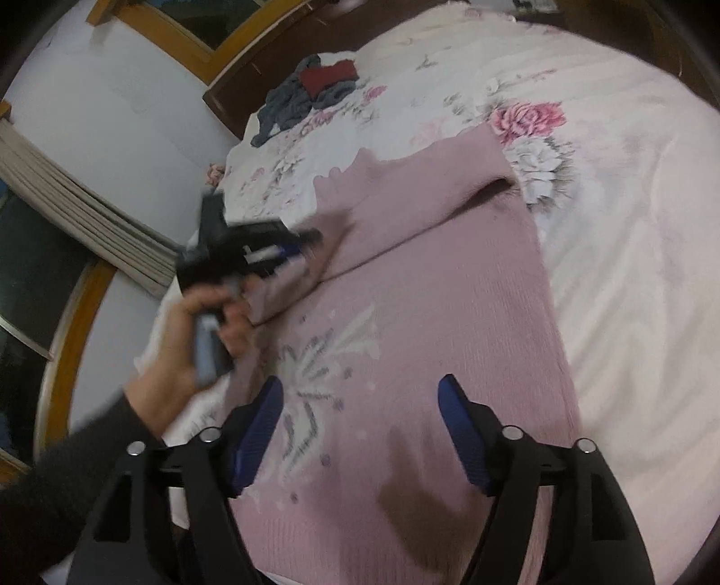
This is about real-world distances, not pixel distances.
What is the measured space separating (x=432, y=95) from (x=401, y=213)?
0.35m

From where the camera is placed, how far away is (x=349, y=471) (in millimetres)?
208

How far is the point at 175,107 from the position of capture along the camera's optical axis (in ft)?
4.12

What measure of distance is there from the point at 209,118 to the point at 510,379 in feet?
7.49

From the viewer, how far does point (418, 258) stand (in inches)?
10.66

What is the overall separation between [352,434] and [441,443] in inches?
3.30

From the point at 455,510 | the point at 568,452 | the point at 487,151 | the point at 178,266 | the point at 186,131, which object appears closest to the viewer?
the point at 568,452

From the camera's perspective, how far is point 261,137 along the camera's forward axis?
110.2cm

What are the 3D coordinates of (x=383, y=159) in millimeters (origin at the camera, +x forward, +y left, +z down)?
(423, -41, -250)

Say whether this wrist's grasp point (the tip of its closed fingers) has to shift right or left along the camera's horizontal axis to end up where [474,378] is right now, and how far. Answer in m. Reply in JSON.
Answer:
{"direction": "right", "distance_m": 0.080}

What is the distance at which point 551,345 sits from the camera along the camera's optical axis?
0.496 ft

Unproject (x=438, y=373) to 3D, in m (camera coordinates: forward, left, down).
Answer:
(0.202, -0.061, 0.051)

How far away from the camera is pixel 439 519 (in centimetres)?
14.5

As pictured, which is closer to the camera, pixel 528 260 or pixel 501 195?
pixel 528 260

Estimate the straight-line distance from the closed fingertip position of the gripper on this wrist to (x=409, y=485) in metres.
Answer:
0.11

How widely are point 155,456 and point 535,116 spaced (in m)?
0.46

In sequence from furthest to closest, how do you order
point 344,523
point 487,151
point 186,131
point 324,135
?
1. point 186,131
2. point 324,135
3. point 487,151
4. point 344,523

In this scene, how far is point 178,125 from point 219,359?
2.20 metres

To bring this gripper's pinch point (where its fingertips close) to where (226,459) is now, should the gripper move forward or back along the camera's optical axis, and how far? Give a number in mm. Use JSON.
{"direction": "back", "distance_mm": 61}

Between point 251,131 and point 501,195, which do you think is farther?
point 251,131

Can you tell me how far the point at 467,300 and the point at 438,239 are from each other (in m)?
0.08

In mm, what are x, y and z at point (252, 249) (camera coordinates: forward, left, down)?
(277, 115, -62)

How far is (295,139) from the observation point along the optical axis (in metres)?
0.83

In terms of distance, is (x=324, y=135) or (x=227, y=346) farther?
(x=324, y=135)

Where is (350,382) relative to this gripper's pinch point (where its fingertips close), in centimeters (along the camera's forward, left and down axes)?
(12.4, 0.9, 3.5)

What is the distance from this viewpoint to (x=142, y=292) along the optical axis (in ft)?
4.05

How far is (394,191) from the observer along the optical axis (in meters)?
0.36
